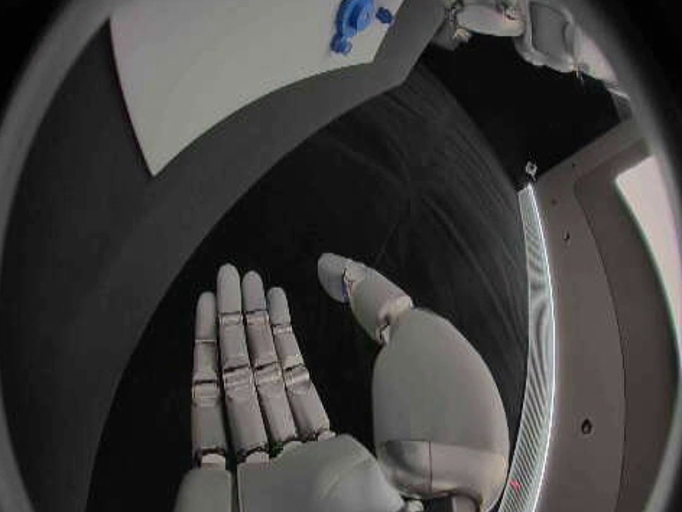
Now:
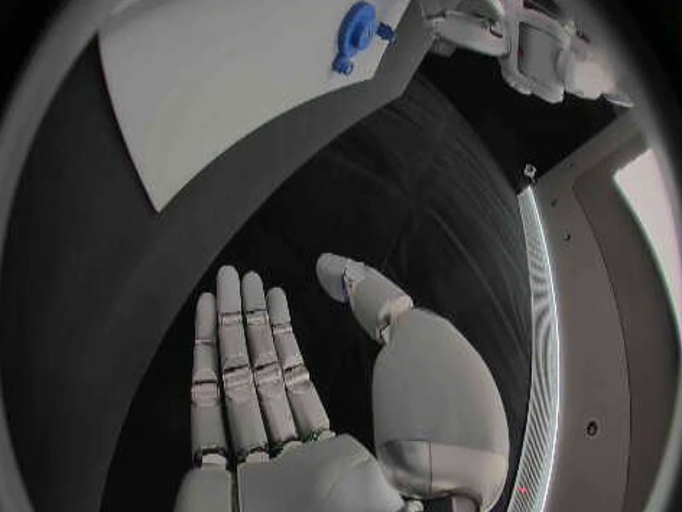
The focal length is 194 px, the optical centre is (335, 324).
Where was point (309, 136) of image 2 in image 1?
[307, 116]
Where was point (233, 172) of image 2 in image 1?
[229, 145]
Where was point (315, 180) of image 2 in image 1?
[314, 165]
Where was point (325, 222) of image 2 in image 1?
[323, 207]
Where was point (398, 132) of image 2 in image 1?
[398, 122]
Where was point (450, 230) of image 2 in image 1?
[448, 222]
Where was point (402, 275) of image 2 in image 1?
[399, 263]
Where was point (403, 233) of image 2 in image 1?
[401, 222]
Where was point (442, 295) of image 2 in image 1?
[439, 286]
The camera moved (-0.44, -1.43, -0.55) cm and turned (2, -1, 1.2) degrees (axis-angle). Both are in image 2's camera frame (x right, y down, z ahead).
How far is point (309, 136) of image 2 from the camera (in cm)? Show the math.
Match in image 1: (307, 116)
Lens distortion: too large to triangulate
Estimated depth ≈ 24.9 cm
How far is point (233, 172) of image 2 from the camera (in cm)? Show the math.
Match in image 1: (229, 145)
Lens distortion: too large to triangulate
Estimated depth ≈ 16.4 cm
